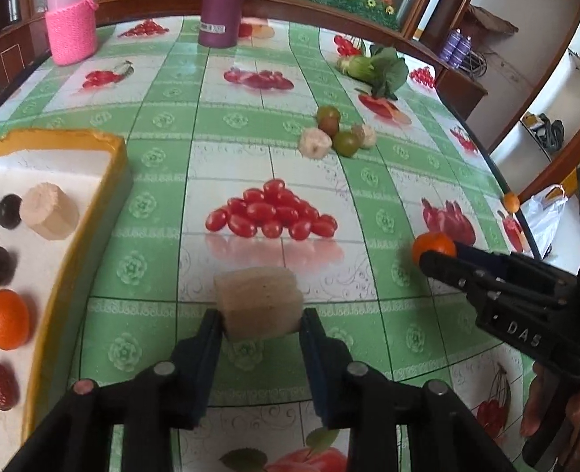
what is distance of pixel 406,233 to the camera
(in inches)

9.1

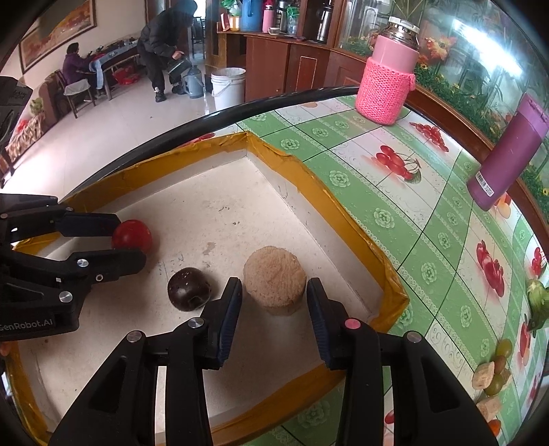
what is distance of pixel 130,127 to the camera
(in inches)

58.9

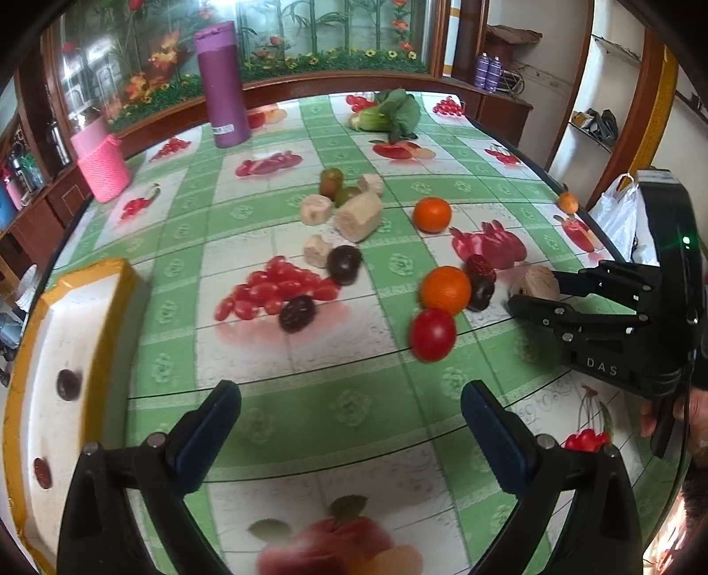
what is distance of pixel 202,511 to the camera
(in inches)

4.2

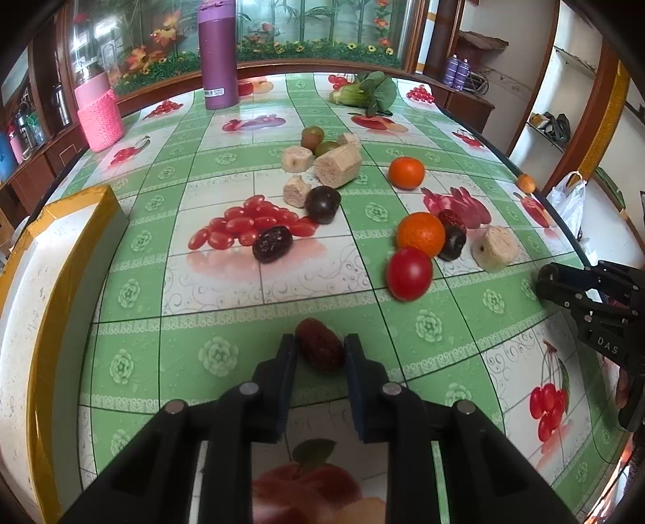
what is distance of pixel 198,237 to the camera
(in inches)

6.5

